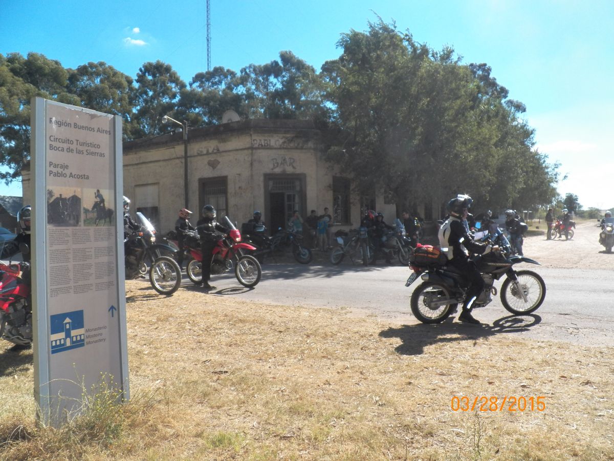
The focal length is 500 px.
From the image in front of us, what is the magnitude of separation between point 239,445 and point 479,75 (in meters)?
56.4

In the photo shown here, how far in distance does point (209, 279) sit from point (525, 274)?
681 centimetres

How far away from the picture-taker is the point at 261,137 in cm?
2019

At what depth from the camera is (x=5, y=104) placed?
89.6ft

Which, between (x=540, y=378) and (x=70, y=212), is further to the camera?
(x=540, y=378)

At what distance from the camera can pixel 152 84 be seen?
42.4 m

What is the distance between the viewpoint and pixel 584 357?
5.08 meters

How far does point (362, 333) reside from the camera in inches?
245

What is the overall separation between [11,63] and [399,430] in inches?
1329

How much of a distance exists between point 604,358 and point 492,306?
10.0 feet

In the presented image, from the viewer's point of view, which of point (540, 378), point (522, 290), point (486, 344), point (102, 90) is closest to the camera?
point (540, 378)

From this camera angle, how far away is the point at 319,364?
5.09 metres

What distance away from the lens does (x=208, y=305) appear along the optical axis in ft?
26.8

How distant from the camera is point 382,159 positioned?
18984mm

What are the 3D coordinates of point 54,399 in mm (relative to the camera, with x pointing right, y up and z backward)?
(-1704, -1141, -3400)

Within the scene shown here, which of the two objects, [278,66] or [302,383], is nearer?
[302,383]

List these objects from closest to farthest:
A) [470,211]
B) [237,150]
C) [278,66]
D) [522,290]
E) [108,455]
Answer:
[108,455] < [522,290] < [237,150] < [470,211] < [278,66]

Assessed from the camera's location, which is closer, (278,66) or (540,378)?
(540,378)

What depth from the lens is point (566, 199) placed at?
74938 millimetres

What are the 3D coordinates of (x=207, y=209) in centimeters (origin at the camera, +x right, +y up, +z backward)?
(-195, 42, -995)

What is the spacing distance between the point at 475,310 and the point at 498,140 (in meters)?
21.8

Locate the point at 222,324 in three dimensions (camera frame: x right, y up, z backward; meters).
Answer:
(-1.14, -1.27, -6.81)

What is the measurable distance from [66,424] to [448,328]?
15.4 feet
